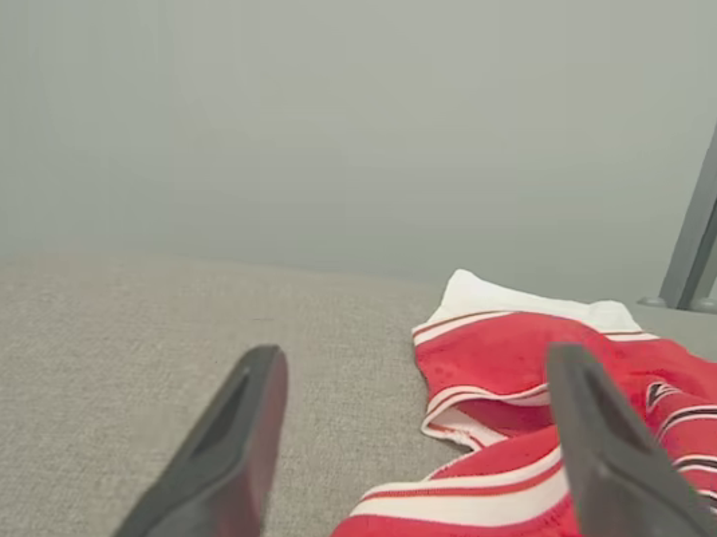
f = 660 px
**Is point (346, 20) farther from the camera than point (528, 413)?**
Yes

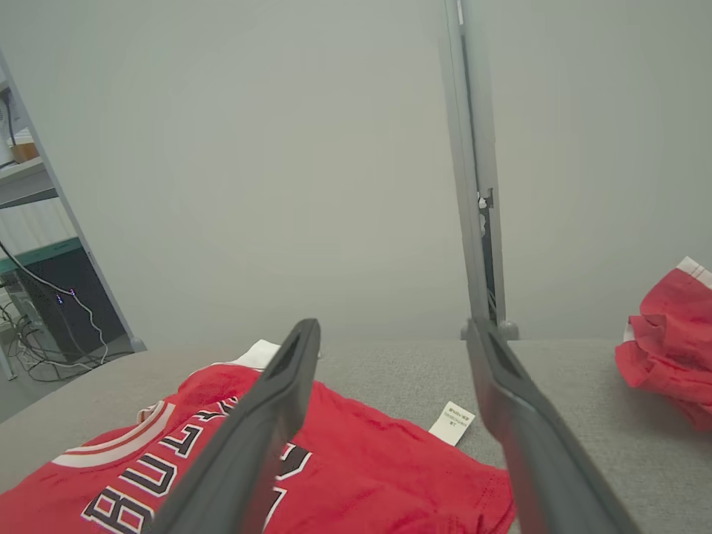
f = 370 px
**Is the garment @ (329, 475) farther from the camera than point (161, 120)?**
No

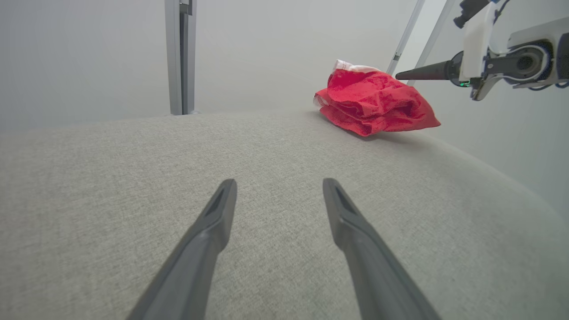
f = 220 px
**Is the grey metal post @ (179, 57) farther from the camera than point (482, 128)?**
No

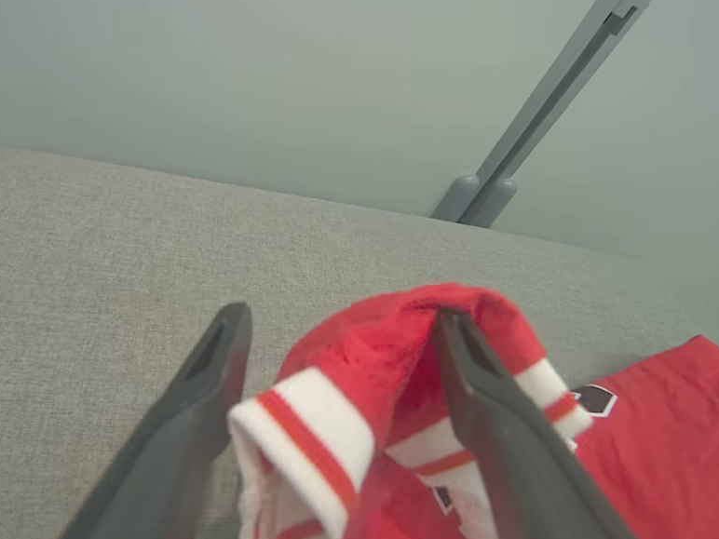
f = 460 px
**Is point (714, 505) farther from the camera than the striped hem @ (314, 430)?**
Yes

